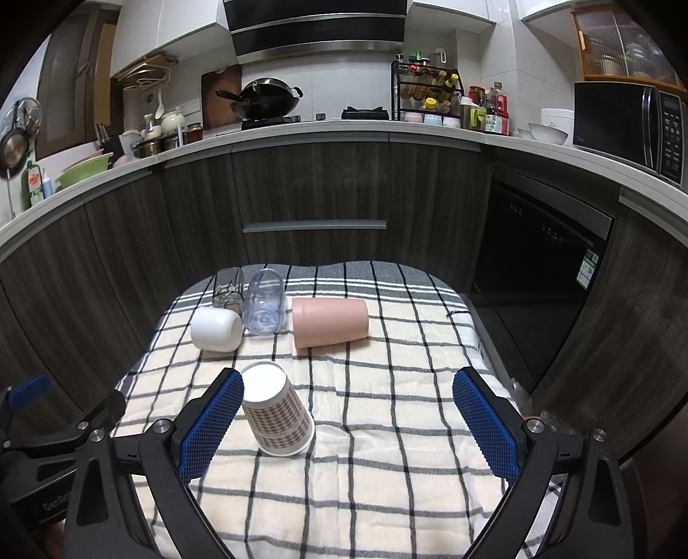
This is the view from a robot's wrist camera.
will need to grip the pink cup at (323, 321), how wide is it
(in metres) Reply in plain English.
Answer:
The physical width of the pink cup at (323, 321) comes out to 0.065 metres.
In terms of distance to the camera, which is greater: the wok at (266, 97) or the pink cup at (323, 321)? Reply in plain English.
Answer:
Between the wok at (266, 97) and the pink cup at (323, 321), the one lying at greater depth is the wok.
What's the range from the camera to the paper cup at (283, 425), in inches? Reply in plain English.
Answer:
The paper cup at (283, 425) sits 8.8 inches from the camera.
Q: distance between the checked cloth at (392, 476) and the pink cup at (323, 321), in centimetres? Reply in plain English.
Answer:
The straight-line distance between the checked cloth at (392, 476) and the pink cup at (323, 321) is 21.5 centimetres.
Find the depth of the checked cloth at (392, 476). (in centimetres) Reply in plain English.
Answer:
The estimated depth of the checked cloth at (392, 476) from the camera is 22.3 centimetres.
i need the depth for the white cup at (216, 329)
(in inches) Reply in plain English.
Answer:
From the lens, the white cup at (216, 329) is about 13.4 inches away.
